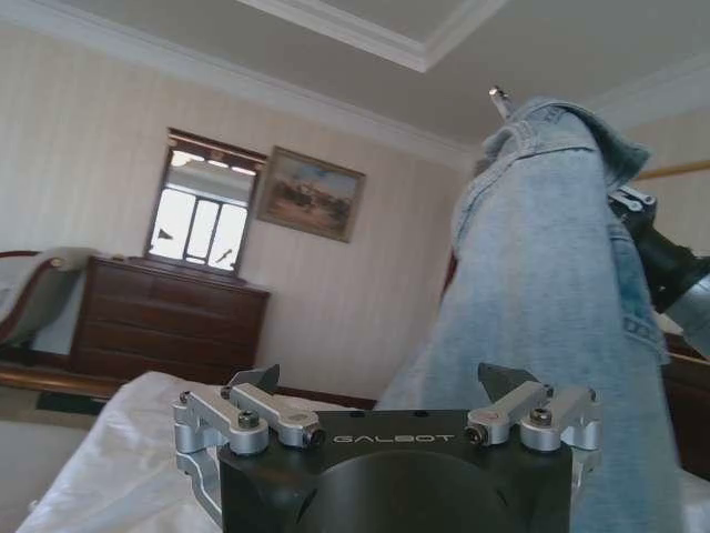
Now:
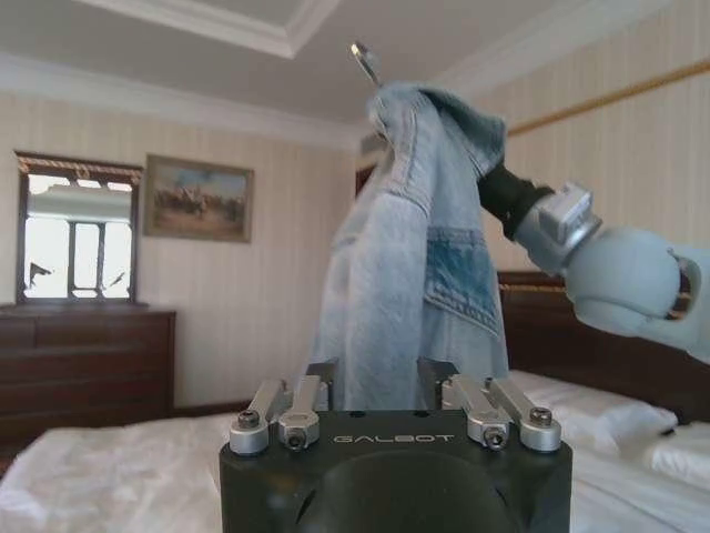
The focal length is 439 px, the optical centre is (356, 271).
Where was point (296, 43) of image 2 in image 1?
[432, 59]
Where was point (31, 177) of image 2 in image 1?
[175, 152]
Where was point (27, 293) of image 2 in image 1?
[150, 251]
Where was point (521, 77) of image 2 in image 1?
[667, 117]
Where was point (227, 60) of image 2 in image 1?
[362, 68]
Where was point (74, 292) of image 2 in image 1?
[187, 259]
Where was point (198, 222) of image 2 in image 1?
[305, 215]
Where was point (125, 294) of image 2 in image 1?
[229, 268]
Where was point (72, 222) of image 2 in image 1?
[198, 197]
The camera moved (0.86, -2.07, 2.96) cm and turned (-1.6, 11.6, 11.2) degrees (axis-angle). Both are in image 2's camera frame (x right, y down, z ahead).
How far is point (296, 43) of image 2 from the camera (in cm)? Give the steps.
Same point in image 1: (432, 59)
Lens distortion: small
With the camera's turn undone = (432, 59) rotated by (1.6, -11.6, -11.2) degrees = (299, 43)
Shift in x = 299 - 296 = 3 px, too small to triangulate
Depth ≈ 261.7 cm
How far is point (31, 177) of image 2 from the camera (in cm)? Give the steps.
Same point in image 1: (175, 152)
Lens distortion: small
With the camera's turn undone = (175, 152) rotated by (1.6, -11.6, -11.2) degrees = (34, 175)
Shift in x = 34 - 31 = 3 px, too small to triangulate
Depth ≈ 279.9 cm
